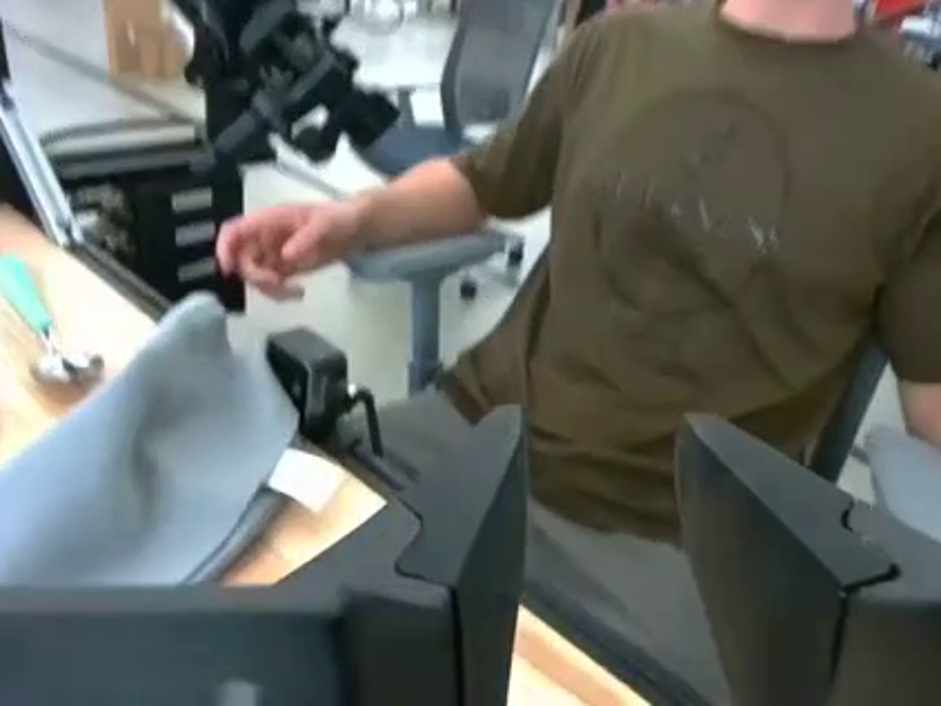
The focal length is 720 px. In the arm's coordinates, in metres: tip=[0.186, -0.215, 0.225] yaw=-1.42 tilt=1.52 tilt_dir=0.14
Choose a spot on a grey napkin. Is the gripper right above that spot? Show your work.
Grey napkin: at (127, 504)
Going straight down, the gripper lands: below the image
Gap right in the image ≈ -0.178 m
Gap up in the image ≈ 0.182 m
Image right, in the arm's axes = (cos(yaw), sin(yaw)) = (cos(-1.42), sin(-1.42)) = (0.150, -0.989)
Image up, in the arm's axes = (-sin(yaw), cos(yaw)) = (0.989, 0.150)
Move = gap right · image right + gap up · image up = -0.178 · (0.150, -0.989) + 0.182 · (0.989, 0.150) = (0.153, 0.203) m
Target = tip + move = (0.186, -0.215) + (0.153, 0.203) = (0.339, -0.012) m
Distance to move = √(0.153² + 0.203²) = 0.254 m
Lined up (within 0.02 m)? 0.254 ≥ 0.02, so no
